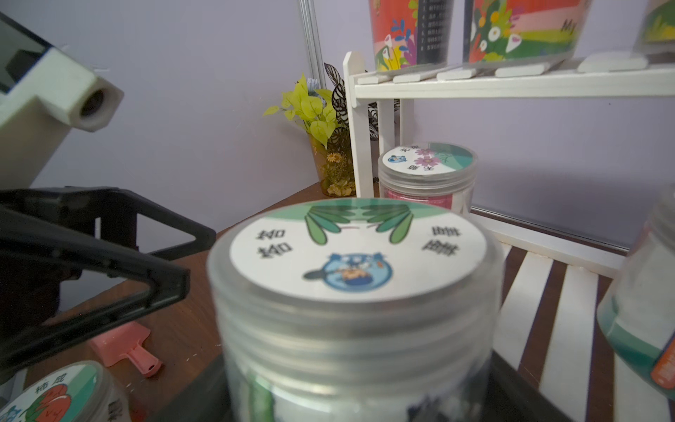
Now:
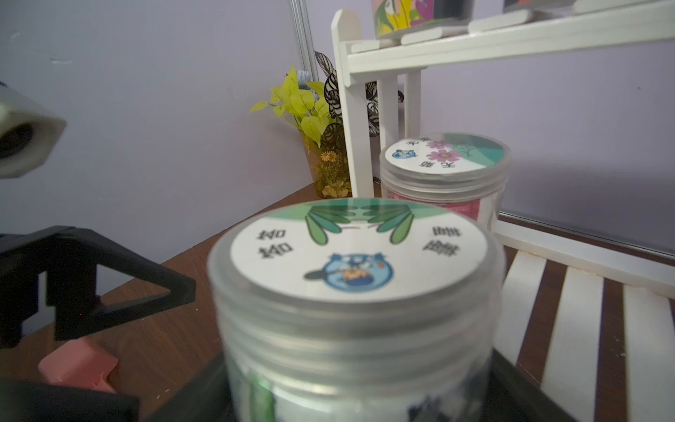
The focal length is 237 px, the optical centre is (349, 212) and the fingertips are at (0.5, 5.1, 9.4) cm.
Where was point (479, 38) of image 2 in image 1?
[444, 84]
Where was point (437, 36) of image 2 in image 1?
[417, 79]
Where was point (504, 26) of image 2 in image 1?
[458, 79]
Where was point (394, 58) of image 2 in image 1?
[388, 91]
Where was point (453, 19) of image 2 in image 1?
[431, 64]
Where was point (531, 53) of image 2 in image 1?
[474, 98]
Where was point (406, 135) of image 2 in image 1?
[401, 143]
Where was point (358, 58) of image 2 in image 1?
[362, 88]
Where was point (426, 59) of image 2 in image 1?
[410, 94]
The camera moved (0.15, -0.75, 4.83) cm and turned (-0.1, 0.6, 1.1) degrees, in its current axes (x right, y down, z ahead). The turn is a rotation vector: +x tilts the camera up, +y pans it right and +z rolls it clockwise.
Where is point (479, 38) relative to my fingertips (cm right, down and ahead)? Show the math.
Same point in image 1: (444, 84)
Lens distortion: small
Corrected for the turn = (444, 84) rotated by (0.1, -0.6, -1.1) degrees = (439, 82)
Shift in y = 82 - 38 = 44 px
Pixels from centre = 82 - 212 = -130 px
Depth = (focal length · move down - pixels from centre · move ahead) / shift = (237 · (-0.75) - (-130) · 4.83) / 44 = (-177.75 - (-627.9)) / 44 = 450.15 / 44 = 10.2 cm
Right of the camera ≈ 5.6 cm
Down from the camera ≈ -7.0 cm
Offset = (right, down, depth) - fingertips = (5.6, -7.0, 10.2) - (0.5, 5.1, 9.4) = (5.1, -12.1, 0.8) cm
Between the fingers? no
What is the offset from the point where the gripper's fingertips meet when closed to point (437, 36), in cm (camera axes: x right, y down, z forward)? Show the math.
Same point in image 1: (417, 79)
Lens distortion: small
Corrected for the turn = (417, 79) rotated by (0.1, -0.6, -1.1) degrees = (412, 78)
Shift in y = 78 - 36 = 42 px
Pixels from centre = 78 - 212 = -134 px
Depth = (focal length · move down - pixels from centre · move ahead) / shift = (237 · (-0.75) - (-134) · 4.83) / 42 = (-177.75 - (-647.22)) / 42 = 469.47 / 42 = 11.2 cm
Right of the camera ≈ 4.2 cm
Down from the camera ≈ -7.8 cm
Offset = (right, down, depth) - fingertips = (4.2, -7.8, 11.2) - (0.5, 5.1, 9.4) = (3.7, -12.9, 1.8) cm
Between the fingers? no
